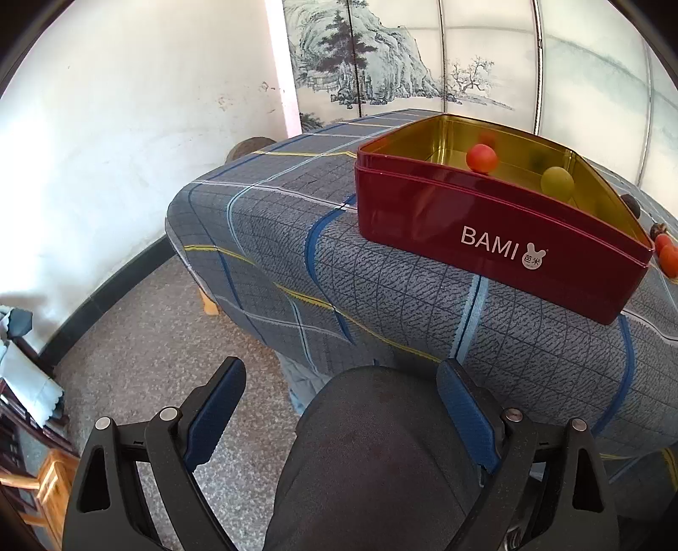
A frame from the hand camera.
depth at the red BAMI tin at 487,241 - 10.7 cm
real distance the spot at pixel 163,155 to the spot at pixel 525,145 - 152.1 cm
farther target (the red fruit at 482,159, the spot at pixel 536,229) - the red fruit at 482,159
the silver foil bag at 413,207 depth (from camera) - not in the image
